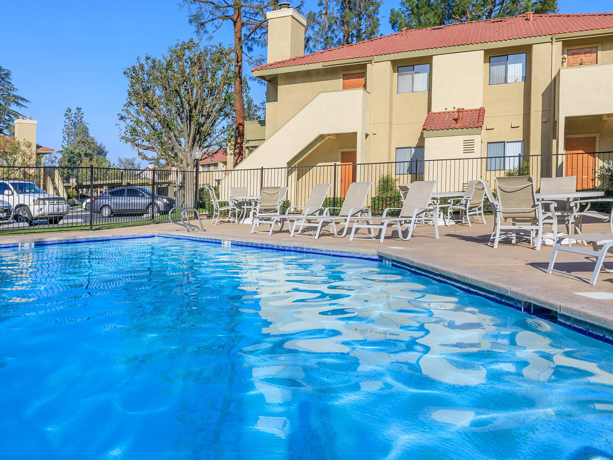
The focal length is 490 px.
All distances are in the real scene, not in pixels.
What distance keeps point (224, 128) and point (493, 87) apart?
13.7 meters

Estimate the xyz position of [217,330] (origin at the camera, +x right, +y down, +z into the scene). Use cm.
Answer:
(-76, 86, 426)

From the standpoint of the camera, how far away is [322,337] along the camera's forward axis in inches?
158

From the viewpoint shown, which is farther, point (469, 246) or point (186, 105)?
point (186, 105)

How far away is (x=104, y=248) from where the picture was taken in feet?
33.2

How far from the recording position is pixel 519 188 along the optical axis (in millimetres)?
7229

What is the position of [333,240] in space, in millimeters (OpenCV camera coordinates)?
(524, 198, 9645)

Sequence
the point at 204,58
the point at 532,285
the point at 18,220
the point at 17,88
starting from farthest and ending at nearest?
the point at 17,88 > the point at 204,58 > the point at 18,220 > the point at 532,285

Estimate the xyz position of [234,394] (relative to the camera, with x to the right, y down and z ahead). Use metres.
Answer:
(-0.43, 0.99, 3.00)

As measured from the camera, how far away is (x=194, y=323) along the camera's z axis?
4504 millimetres

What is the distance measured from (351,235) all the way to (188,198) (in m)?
11.4

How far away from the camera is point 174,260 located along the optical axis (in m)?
8.43

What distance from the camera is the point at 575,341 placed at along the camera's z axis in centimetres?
349

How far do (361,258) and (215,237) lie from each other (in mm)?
3809

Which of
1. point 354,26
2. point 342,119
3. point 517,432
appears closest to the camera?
point 517,432

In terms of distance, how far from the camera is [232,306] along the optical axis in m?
5.07

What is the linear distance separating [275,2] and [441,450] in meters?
25.3

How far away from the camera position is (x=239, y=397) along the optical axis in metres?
2.97

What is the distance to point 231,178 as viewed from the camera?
1791cm

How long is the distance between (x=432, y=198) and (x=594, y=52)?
8.59m

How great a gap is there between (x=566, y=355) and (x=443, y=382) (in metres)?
0.99

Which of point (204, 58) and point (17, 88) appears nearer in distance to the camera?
point (204, 58)
